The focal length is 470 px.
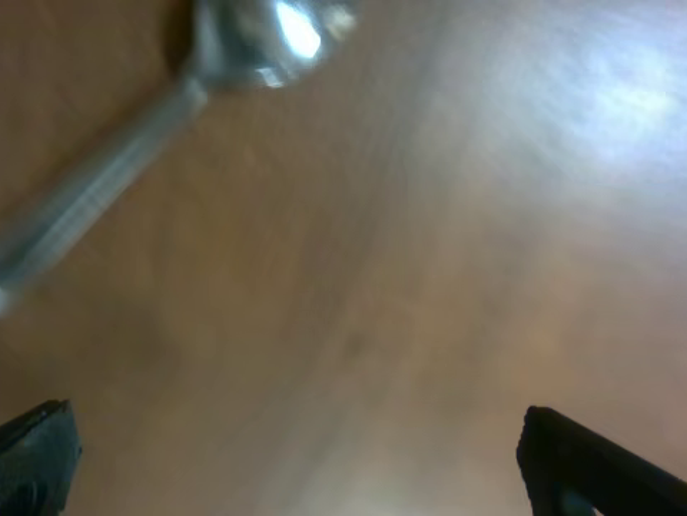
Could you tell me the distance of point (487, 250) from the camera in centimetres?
20.4

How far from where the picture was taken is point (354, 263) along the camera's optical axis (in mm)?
192

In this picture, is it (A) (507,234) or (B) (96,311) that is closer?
(B) (96,311)

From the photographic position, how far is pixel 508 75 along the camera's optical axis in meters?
0.185

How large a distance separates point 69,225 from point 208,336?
0.068m

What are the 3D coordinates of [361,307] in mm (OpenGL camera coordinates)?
(7, -21, -198)

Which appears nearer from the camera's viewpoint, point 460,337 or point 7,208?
point 7,208

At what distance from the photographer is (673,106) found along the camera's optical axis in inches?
8.05

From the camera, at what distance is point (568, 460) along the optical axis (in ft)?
0.271

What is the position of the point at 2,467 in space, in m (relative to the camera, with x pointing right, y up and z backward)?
(-0.053, -0.033, -0.066)

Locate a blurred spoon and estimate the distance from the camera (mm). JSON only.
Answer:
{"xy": [129, 131], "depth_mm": 158}

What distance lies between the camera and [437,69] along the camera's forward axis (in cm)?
17.8

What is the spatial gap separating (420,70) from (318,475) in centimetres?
18.0

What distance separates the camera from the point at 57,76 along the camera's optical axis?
14.8cm

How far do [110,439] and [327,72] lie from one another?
0.569ft

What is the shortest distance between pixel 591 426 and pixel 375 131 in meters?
0.184

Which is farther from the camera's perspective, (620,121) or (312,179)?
(620,121)

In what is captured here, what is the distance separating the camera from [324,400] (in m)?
0.206
